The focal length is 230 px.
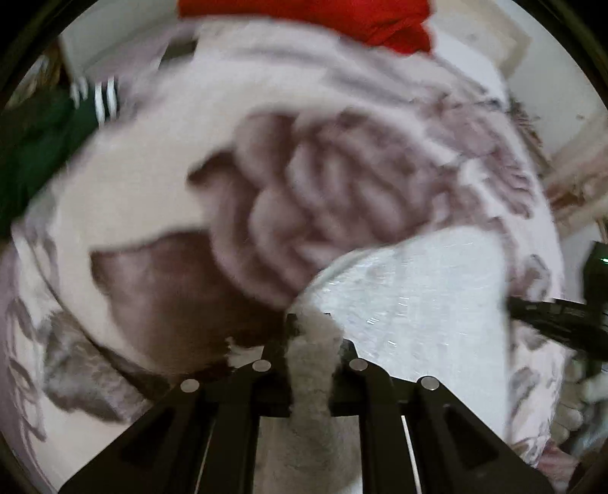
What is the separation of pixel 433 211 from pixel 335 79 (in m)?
0.280

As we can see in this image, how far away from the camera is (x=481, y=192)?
324 mm

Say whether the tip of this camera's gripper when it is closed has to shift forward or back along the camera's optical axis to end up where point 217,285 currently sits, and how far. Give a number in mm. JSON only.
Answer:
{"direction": "forward", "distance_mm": 46}

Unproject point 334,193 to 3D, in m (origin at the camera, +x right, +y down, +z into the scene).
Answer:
(0.027, -0.068, 0.230)

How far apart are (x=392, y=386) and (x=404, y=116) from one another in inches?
16.62

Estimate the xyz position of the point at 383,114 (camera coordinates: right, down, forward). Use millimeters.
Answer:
(125, -237, 313)

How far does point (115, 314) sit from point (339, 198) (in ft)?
0.791

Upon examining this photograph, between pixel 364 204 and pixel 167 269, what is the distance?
200 mm

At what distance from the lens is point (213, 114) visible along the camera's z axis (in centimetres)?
23.3

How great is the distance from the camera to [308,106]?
0.886 feet

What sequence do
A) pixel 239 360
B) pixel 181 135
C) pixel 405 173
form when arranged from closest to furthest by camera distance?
1. pixel 239 360
2. pixel 181 135
3. pixel 405 173

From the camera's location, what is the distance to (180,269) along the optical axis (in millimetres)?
173

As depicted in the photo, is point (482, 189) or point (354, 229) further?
point (482, 189)

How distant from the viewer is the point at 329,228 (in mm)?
216

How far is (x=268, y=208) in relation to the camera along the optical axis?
0.679 feet

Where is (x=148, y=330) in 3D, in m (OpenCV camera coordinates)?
(-0.129, 0.057, 0.152)

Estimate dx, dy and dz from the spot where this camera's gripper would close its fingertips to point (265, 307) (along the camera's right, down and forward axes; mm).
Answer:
(-32, 3, 49)

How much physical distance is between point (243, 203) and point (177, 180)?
0.249 feet

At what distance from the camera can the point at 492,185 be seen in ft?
1.149

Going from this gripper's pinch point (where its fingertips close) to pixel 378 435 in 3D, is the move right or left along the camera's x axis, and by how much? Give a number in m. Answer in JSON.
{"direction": "right", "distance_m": 0.019}

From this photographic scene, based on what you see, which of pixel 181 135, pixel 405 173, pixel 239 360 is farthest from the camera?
pixel 405 173

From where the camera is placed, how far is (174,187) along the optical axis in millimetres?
194

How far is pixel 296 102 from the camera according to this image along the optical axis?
0.880ft

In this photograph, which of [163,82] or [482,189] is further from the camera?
[482,189]

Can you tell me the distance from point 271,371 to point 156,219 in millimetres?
180

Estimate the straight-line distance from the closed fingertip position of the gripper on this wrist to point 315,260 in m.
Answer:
0.080
